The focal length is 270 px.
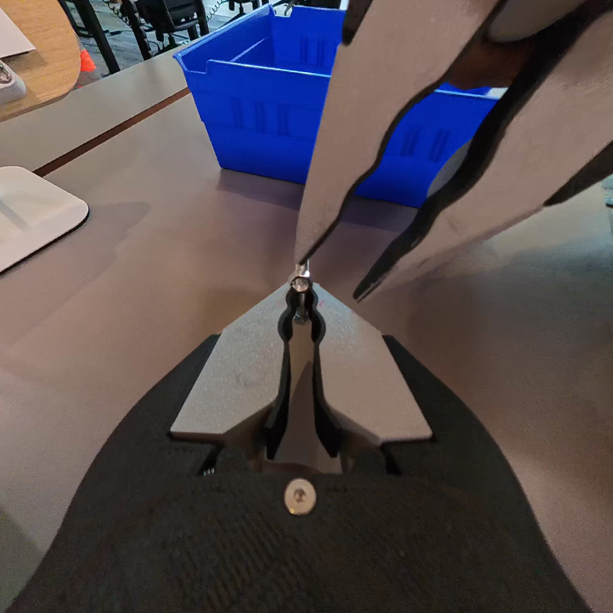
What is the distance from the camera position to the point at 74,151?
0.339 m

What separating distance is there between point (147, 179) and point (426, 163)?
296mm

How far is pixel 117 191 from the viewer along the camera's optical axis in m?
0.292

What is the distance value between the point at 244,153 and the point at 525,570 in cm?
33.9

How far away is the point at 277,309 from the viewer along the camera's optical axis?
109 mm

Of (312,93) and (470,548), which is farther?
(312,93)

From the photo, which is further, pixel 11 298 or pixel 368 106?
pixel 11 298

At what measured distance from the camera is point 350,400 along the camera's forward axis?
0.237ft

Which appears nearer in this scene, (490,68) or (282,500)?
(282,500)

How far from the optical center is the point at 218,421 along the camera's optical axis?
0.066 m

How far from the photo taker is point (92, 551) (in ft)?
0.138

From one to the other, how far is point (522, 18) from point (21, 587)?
0.292m

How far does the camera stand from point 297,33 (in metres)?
0.349

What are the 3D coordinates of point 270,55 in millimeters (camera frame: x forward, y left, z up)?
(367, 50, 337)

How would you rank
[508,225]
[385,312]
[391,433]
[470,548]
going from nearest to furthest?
[470,548] < [391,433] < [508,225] < [385,312]

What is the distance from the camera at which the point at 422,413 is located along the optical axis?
0.227ft

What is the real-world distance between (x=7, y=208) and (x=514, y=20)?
40.9 centimetres

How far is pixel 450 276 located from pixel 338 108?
0.645 feet

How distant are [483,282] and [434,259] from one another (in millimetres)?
171

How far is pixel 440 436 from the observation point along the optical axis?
64mm

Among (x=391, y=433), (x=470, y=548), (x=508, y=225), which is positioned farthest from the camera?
(x=508, y=225)

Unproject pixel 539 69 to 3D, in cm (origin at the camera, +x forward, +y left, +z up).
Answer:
(6.7, -5.7, 5.8)

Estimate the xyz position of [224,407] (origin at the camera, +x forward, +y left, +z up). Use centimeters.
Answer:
(7.0, 2.2, -2.7)
